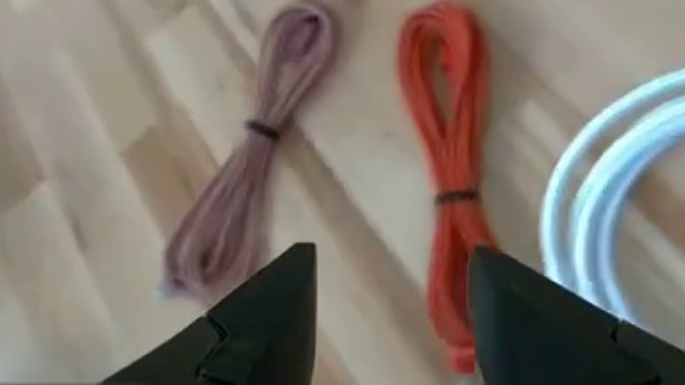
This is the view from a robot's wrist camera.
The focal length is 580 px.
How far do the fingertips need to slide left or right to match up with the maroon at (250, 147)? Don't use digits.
Fifty-nine millimetres to the left.
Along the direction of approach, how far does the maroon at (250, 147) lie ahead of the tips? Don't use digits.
One hundred seventy millimetres.
